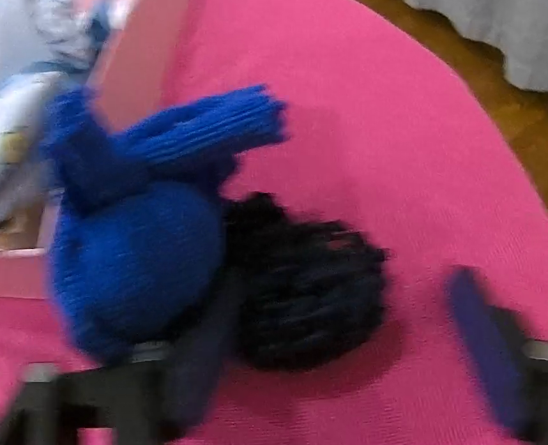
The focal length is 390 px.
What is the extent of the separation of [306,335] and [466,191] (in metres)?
0.071

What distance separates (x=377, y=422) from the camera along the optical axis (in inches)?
3.77

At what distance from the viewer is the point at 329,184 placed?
0.135 m

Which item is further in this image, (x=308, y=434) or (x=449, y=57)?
(x=449, y=57)

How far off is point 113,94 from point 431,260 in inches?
5.38

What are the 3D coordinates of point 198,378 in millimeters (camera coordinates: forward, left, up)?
(77, 17, -32)

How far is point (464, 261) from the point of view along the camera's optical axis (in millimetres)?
111

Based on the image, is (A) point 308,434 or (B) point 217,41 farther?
(B) point 217,41

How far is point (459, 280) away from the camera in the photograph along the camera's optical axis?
0.101 metres

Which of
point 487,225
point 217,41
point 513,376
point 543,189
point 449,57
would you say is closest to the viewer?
point 513,376

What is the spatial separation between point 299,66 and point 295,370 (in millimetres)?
125

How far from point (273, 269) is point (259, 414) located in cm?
4.3

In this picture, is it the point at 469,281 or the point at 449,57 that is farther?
the point at 449,57

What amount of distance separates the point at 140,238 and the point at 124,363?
0.092 ft

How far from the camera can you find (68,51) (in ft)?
0.419

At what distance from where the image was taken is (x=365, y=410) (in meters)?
0.098

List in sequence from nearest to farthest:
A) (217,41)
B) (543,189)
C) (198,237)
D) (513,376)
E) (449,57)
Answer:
(513,376), (198,237), (217,41), (543,189), (449,57)

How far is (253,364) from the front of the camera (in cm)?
11.1

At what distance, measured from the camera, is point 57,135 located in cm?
6.9

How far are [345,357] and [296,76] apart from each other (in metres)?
0.116

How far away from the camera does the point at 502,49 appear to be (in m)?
0.891

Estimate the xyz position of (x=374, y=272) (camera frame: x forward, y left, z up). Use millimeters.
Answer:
(110, -28, -14)

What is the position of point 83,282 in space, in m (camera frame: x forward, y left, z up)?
(0.075, 0.040, -0.013)
